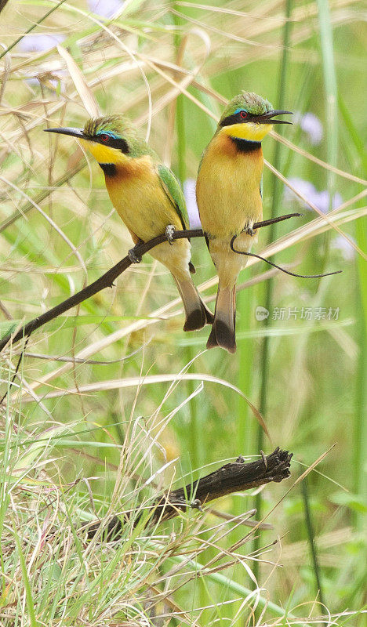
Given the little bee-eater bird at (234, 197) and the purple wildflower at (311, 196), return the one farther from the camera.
the purple wildflower

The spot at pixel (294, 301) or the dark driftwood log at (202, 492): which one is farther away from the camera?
the spot at pixel (294, 301)

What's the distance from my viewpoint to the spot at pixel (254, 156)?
565 millimetres

